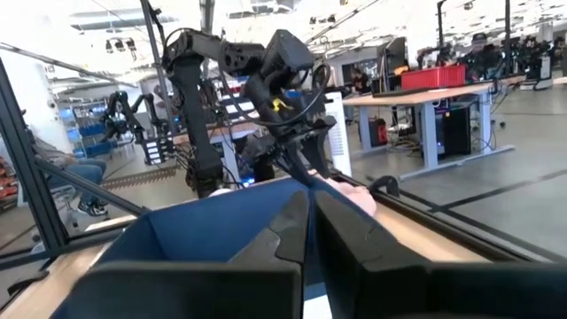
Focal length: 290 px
[request] Find the depth of point [430, 136]. Report lengths in centimeters. Round it.
[reply] Somewhere near 294 centimetres.
[request] Along the viewing direction, how far away is point [123, 200]? Report lengths in centimeters. Round it.
[reply] Maybe 69 centimetres.
[request] From where this photo was taken, how far away is point [51, 267]? Report lengths in centimeters. Round it.
[reply] It's 62 centimetres away.
[request] How far off is point [438, 199] from whoever took this picture? Report lengths in centimeters. Round it.
[reply] Close to 234 centimetres.
[request] Which is nearest the camera out of point [375, 97] and point [106, 84]?
[reply] Point [375, 97].
[request] What's the range from the camera to point [458, 159]? Report lengths in centimeters. Round it.
[reply] Around 311 centimetres.
